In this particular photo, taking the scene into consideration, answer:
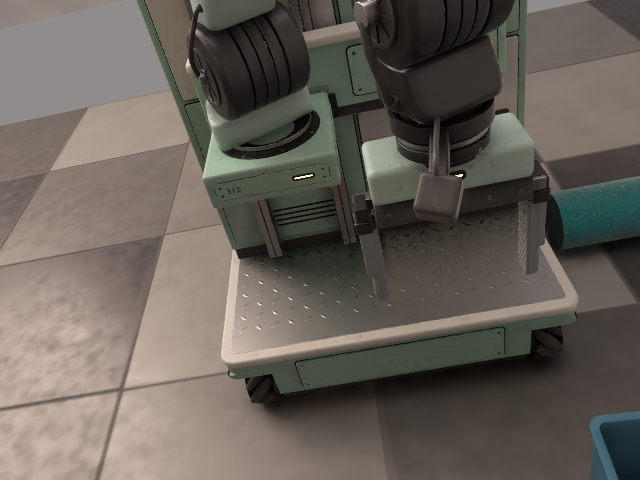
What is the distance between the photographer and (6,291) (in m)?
1.474

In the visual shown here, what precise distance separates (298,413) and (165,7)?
0.691m

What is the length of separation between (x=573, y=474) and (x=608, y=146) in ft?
2.967

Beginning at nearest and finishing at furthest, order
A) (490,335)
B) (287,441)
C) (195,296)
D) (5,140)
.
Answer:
(490,335), (287,441), (195,296), (5,140)

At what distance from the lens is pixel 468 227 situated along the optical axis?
106.3 centimetres

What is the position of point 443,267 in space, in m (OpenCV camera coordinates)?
(0.214, 0.048, 0.995)

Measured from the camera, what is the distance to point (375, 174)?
386 mm

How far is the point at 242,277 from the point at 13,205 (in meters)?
1.129

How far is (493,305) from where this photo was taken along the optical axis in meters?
0.907

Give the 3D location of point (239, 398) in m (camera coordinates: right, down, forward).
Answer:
(-0.149, 0.294, 1.066)

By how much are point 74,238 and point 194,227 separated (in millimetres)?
361

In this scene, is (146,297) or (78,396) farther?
(146,297)

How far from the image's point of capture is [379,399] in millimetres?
1004

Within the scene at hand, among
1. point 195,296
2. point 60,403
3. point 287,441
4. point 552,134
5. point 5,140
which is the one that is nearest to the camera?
point 287,441

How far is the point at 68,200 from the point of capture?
178.1 cm

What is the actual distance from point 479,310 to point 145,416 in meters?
0.642

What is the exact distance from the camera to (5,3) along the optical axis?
3.645 metres

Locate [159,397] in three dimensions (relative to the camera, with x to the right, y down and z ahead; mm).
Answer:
(-309, 303, 1106)

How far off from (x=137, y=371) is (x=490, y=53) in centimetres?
101.9

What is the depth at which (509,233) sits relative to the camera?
102.8 cm

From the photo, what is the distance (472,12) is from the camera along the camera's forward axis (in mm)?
315

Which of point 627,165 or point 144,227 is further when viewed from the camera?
point 144,227
